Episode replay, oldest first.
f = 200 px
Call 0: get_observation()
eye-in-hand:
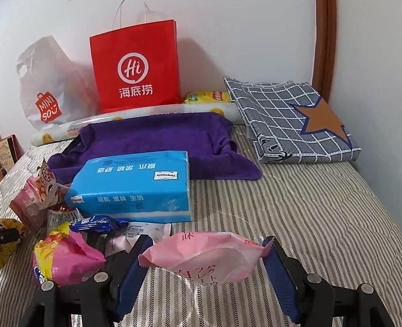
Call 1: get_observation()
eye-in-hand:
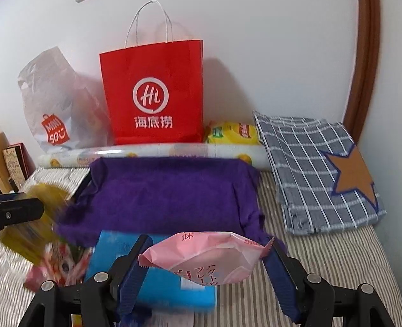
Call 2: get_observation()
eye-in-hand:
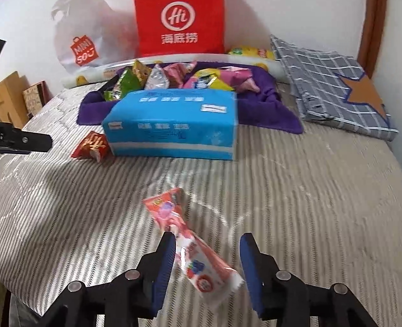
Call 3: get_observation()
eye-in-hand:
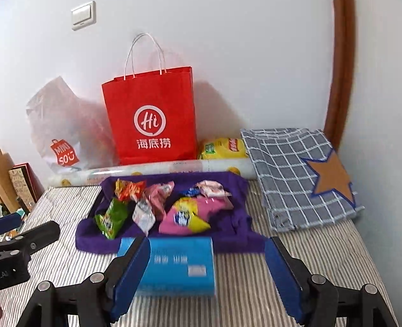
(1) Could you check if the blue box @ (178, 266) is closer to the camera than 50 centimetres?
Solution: yes
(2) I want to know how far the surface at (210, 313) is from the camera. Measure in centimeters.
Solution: 23.3 centimetres
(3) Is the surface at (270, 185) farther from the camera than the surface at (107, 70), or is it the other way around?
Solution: the surface at (107, 70)
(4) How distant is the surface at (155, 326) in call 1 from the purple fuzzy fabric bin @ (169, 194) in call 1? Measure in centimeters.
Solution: 23.9 centimetres
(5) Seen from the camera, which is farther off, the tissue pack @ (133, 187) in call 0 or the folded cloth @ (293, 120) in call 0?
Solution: the folded cloth
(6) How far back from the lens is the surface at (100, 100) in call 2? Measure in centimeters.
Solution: 33.9 centimetres
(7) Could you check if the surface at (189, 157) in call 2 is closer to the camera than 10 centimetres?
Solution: no
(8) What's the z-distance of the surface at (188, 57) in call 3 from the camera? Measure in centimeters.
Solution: 50.5 centimetres
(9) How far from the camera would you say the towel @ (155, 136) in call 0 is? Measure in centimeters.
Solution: 43.0 centimetres
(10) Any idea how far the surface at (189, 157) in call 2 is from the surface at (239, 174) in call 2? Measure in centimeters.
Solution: 6.3 centimetres
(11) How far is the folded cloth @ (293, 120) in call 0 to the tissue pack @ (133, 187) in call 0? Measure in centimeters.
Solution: 37.9 centimetres
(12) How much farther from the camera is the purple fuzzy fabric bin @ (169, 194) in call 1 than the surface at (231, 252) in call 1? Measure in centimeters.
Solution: 27.9 centimetres
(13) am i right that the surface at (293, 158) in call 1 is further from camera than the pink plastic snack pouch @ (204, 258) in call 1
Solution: yes
